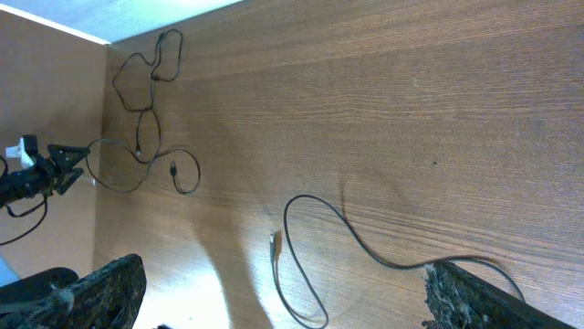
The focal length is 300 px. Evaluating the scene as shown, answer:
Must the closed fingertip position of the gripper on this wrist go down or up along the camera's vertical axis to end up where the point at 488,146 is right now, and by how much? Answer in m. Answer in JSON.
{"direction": "up", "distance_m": 0.057}

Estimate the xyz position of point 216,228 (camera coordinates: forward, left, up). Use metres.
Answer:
(0.618, 0.152, -0.133)

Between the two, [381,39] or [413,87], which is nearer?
[413,87]

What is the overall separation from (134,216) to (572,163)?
34.22 inches

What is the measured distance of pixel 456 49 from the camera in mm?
391

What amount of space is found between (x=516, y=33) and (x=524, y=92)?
0.074 meters

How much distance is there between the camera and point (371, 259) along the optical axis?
44.2cm

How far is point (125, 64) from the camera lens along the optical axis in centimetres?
83.7

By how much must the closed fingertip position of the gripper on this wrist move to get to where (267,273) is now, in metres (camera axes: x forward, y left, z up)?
(0.449, 0.040, -0.166)

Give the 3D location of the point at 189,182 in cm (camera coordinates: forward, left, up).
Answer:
(67.0, 22.7, -4.1)

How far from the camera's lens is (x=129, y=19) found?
72.5 cm

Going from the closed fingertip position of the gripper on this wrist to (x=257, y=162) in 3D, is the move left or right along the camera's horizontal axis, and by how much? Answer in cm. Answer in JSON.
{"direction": "left", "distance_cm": 6.0}

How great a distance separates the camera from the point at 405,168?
42.1 centimetres

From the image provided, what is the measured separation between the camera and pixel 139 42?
803 mm

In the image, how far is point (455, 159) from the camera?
0.387 metres

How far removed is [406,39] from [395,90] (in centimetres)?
7.5

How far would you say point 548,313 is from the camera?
332mm

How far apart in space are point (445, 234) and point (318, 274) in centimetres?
20.6

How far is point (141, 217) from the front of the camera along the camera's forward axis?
0.765m

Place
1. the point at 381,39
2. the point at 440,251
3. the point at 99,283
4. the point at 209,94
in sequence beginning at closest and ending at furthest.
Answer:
the point at 99,283
the point at 440,251
the point at 381,39
the point at 209,94

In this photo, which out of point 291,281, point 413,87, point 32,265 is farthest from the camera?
point 32,265

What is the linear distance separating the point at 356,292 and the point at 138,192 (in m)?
0.612

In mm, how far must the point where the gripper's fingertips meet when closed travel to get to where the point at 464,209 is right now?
364

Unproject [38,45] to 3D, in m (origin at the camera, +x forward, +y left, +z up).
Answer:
(0.762, 0.651, 0.308)

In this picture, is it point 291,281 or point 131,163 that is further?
point 131,163

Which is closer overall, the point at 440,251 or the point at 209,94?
the point at 440,251

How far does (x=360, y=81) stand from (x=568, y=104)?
24.9 cm
